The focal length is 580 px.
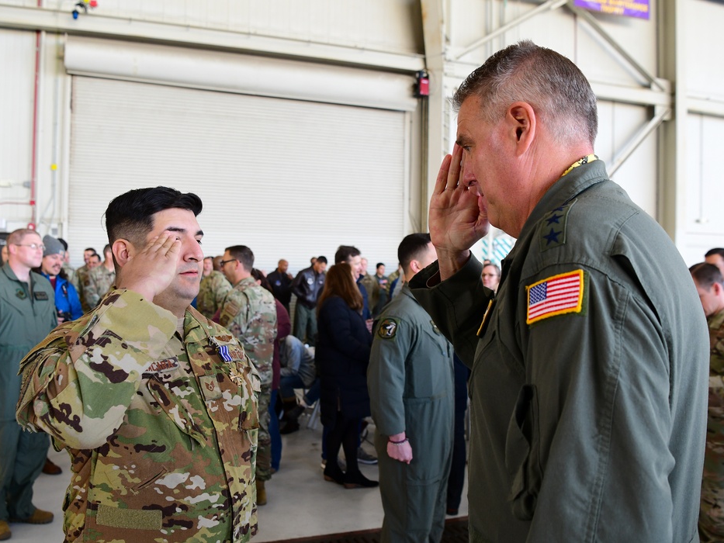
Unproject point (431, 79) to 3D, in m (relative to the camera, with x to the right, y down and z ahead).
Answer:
(1.21, -3.32, 9.97)

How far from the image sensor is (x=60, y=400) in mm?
1363

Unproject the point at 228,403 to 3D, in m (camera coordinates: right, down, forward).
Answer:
(-0.40, 0.40, 1.73)

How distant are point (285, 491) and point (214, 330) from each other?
9.53 feet

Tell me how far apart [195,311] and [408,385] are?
4.88ft

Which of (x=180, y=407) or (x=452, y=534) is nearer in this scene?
(x=180, y=407)

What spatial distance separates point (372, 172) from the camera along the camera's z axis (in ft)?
34.0

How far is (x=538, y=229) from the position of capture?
96 centimetres

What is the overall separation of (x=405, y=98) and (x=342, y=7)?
183 cm

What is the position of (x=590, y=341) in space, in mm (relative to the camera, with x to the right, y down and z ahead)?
(329, 101, 827)

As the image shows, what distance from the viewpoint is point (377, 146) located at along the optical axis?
10.3 metres

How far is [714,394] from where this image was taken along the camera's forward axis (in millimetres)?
3007

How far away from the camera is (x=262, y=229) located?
977 cm

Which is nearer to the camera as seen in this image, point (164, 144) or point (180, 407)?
point (180, 407)

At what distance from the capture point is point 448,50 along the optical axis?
986 centimetres

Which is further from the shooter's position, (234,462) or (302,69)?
(302,69)

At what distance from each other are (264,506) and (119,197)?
2.95 m

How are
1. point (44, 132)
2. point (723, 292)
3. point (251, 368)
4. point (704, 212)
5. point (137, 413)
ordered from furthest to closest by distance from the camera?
point (704, 212) → point (44, 132) → point (723, 292) → point (251, 368) → point (137, 413)

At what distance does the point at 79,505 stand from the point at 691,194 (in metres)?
13.0

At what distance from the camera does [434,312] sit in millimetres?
1560

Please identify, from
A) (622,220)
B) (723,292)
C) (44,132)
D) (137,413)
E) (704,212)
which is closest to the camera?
(622,220)

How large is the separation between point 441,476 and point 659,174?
1078 centimetres

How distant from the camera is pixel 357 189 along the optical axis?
10.3 meters
